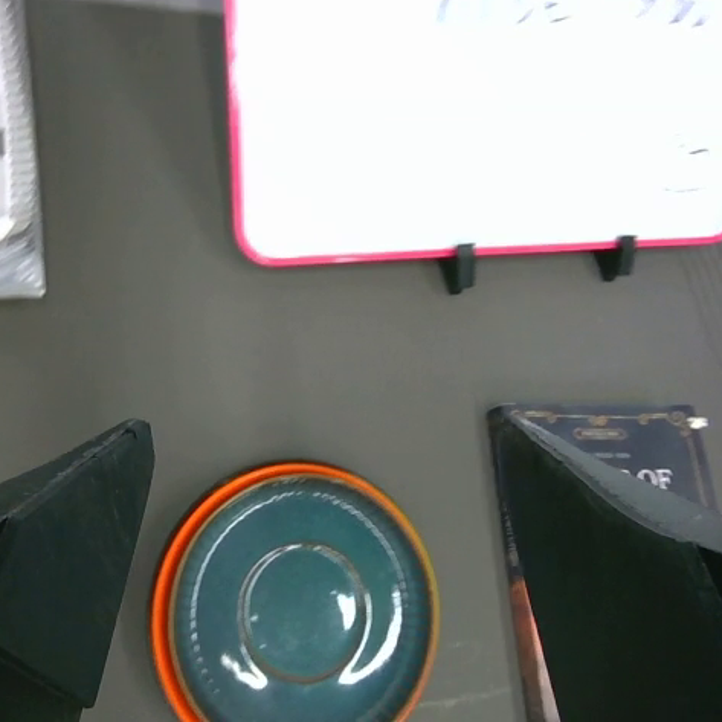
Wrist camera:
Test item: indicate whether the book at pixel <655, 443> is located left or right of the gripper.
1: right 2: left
1
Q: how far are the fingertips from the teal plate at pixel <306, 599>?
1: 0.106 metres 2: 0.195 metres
2
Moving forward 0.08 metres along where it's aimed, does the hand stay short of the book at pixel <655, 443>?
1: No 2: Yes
2
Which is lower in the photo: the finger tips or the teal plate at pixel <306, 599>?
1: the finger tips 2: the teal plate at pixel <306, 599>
2
